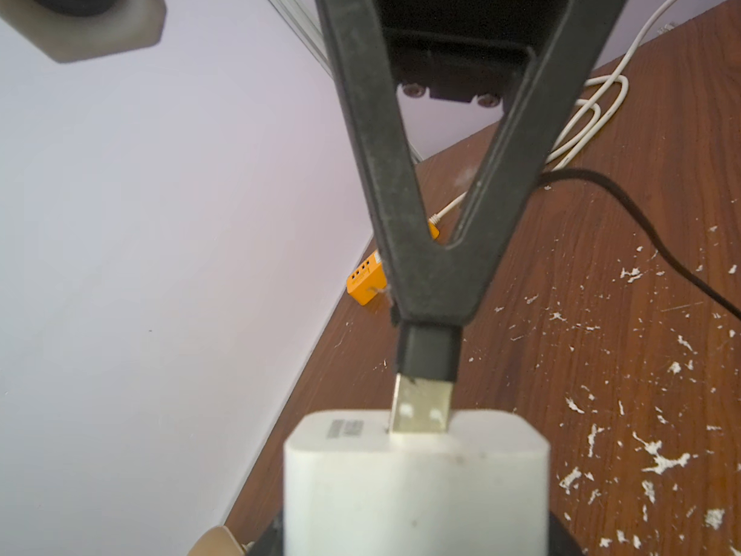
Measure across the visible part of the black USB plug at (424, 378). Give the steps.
Real size ≈ 1.1 cm
Endpoints: (396, 375), (453, 382)
Apparent size = √((453 - 396)² + (382 - 375)²) = 57 px
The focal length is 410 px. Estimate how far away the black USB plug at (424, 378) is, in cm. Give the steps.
Depth = focal length · real size / apparent size = 410 · 1.1 / 57 = 7.9 cm
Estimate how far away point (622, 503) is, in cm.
24.7
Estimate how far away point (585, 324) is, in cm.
33.9
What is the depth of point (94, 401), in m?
0.478
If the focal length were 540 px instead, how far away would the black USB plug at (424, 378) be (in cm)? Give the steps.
Depth = focal length · real size / apparent size = 540 · 1.1 / 57 = 10.4 cm
